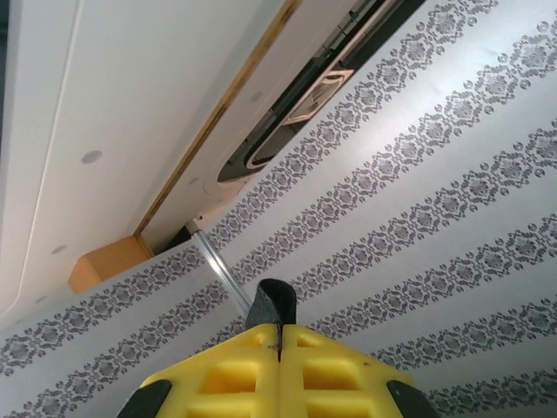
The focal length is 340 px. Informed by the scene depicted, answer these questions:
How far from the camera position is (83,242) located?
129.55 inches

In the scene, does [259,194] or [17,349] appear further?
[259,194]

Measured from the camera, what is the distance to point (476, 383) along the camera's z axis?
2.459 feet

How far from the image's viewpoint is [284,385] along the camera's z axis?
6.2cm

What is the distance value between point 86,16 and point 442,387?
5.841 ft

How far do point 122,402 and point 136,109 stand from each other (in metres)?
1.783

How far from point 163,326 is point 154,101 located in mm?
1664

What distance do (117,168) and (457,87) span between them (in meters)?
2.479

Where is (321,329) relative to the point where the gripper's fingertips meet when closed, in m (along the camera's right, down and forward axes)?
(0.121, 0.296, 0.875)

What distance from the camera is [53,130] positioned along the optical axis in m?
1.783

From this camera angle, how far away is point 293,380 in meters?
0.064

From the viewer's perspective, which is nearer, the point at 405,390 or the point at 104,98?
the point at 405,390

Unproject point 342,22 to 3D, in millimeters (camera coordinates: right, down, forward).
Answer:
(587, -1752, 3127)

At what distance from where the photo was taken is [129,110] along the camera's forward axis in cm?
206.4

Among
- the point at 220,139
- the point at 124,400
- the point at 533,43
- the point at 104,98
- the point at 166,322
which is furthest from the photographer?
the point at 220,139

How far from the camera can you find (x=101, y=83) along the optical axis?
5.654ft

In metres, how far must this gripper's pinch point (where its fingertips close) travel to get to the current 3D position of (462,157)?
0.649

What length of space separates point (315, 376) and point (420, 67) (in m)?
0.676

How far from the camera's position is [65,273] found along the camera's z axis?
12.066ft

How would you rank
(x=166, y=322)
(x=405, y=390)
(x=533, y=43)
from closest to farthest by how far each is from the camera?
(x=405, y=390) < (x=533, y=43) < (x=166, y=322)

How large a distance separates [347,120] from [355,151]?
0.067 meters

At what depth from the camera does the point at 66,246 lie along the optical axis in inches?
123.45

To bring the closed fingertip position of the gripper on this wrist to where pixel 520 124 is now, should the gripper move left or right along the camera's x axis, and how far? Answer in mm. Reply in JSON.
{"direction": "right", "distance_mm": 401}

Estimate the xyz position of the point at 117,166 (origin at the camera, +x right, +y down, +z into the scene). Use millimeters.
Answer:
(-1204, -342, 2538)

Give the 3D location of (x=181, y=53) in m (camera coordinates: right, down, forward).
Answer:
(-0.554, -0.906, 1.938)

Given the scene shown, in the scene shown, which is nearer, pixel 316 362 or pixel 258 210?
pixel 316 362

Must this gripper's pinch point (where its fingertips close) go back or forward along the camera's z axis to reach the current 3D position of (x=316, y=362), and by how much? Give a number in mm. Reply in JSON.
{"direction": "back", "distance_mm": 22}
